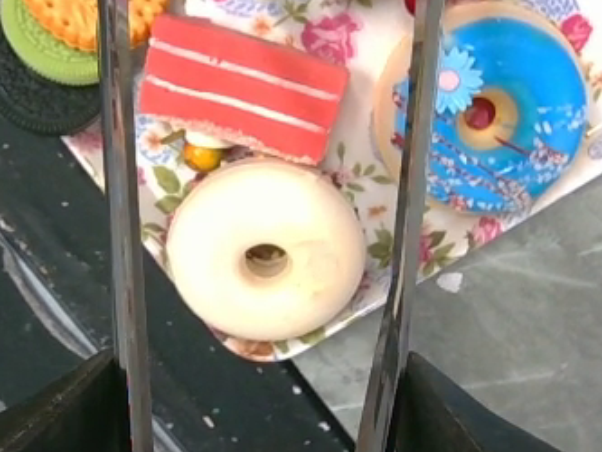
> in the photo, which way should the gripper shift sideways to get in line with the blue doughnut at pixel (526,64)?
right
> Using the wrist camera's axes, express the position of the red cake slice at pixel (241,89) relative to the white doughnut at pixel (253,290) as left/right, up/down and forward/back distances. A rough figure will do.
3 millimeters left, 66 millimeters up and 19 millimeters back
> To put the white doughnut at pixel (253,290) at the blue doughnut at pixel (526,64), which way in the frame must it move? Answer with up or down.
up
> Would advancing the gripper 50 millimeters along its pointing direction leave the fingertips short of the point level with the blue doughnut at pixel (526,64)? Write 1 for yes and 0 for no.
1
